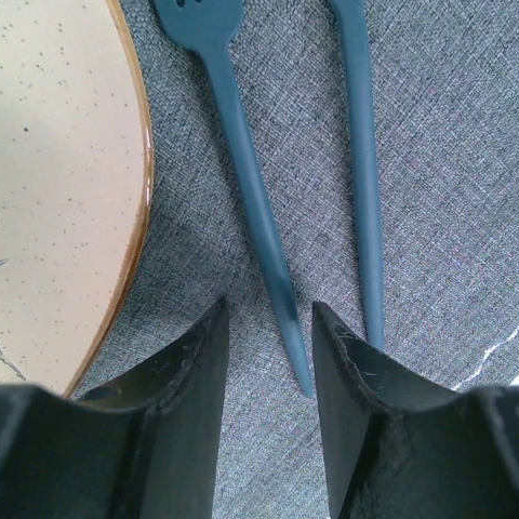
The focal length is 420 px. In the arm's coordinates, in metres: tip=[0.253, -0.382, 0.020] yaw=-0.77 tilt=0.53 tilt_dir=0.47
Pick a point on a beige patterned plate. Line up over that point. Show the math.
Beige patterned plate: pixel (40, 151)
Going straight down, the gripper lands at: (268, 309)
Gap right in the picture ≈ -0.060 m
Gap up in the picture ≈ 0.059 m
Picture right, in the arm's axes = (cos(yaw), sin(yaw)) = (cos(-0.77), sin(-0.77)) = (0.718, -0.696)
Picture up, in the arm's axes = (-sin(yaw), cos(yaw)) = (0.696, 0.718)
Move = gap right × picture right + gap up × picture up = -0.060 × (0.718, -0.696) + 0.059 × (0.696, 0.718) = (-0.002, 0.084) m
Goal = tip + move = (0.253, -0.382) + (-0.002, 0.084) = (0.251, -0.298) m
Length of the move = √((-0.002)² + 0.084²) = 0.084 m
Already lined up (within 0.02 m)? 0.084 ≥ 0.02, so no
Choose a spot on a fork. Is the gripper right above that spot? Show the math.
Fork: pixel (201, 26)
Going straight down, the gripper lands at: (268, 309)
Gap right in the picture ≈ -0.017 m
Gap up in the picture ≈ 0.089 m
Picture right, in the arm's axes = (cos(yaw), sin(yaw)) = (cos(-0.77), sin(-0.77)) = (0.718, -0.696)
Picture up, in the arm's axes = (-sin(yaw), cos(yaw)) = (0.696, 0.718)
Move = gap right × picture right + gap up × picture up = -0.017 × (0.718, -0.696) + 0.089 × (0.696, 0.718) = (0.050, 0.076) m
Goal = tip + move = (0.253, -0.382) + (0.050, 0.076) = (0.303, -0.306) m
Length of the move = √(0.050² + 0.076²) = 0.091 m
Lined up (within 0.02 m)? 0.091 ≥ 0.02, so no
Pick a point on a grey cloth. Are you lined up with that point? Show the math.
Grey cloth: pixel (496, 92)
Going straight down, the gripper lands at: (268, 309)
Gap right in the picture ≈ 0.078 m
Gap up in the picture ≈ 0.072 m
Picture right, in the arm's axes = (cos(yaw), sin(yaw)) = (cos(-0.77), sin(-0.77)) = (0.718, -0.696)
Picture up, in the arm's axes = (-sin(yaw), cos(yaw)) = (0.696, 0.718)
Move = gap right × picture right + gap up × picture up = 0.078 × (0.718, -0.696) + 0.072 × (0.696, 0.718) = (0.106, -0.003) m
Goal = tip + move = (0.253, -0.382) + (0.106, -0.003) = (0.359, -0.385) m
Length of the move = √(0.106² + (-0.003)²) = 0.106 m
Lined up (within 0.02 m)? 0.106 ≥ 0.02, so no
